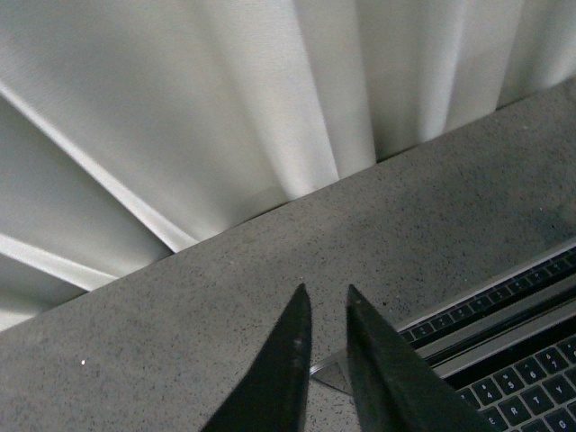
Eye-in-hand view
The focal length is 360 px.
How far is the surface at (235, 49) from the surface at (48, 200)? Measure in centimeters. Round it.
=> ~21 cm
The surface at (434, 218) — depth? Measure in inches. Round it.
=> ~15 in
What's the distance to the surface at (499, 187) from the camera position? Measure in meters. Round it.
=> ~0.39 m
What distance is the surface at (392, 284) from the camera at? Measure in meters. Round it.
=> ~0.36 m
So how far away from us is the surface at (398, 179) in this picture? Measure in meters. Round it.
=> ~0.43 m
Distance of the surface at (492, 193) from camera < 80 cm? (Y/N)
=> Y
